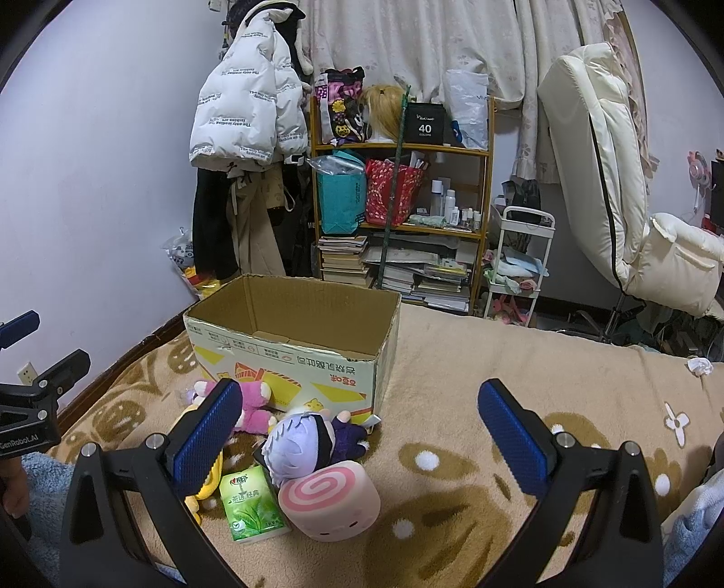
Operator: Is pixel (x=186, y=89) nearer to the camera than pixel (x=130, y=374), or the other way round?
Robot: Depth-wise, of pixel (x=130, y=374) and pixel (x=186, y=89), the nearer is pixel (x=130, y=374).
Operator: What distance separates pixel (x=494, y=352) from pixel (x=186, y=89), in cm?
Robot: From pixel (x=494, y=352) to pixel (x=186, y=89) it is 155.9 cm.
Operator: Does pixel (x=226, y=322) fall at a range of less than 50 cm from the camera?
Robot: Yes
Operator: closer one? pixel (x=345, y=391) / pixel (x=494, y=352)
Robot: Of pixel (x=345, y=391) and pixel (x=494, y=352), nearest the camera position is pixel (x=345, y=391).
Operator: how far apart pixel (x=345, y=391) and pixel (x=417, y=155)
(Unit: cm)
Robot: The straight-line distance between pixel (x=345, y=391) and pixel (x=417, y=155) is 95.1 cm.
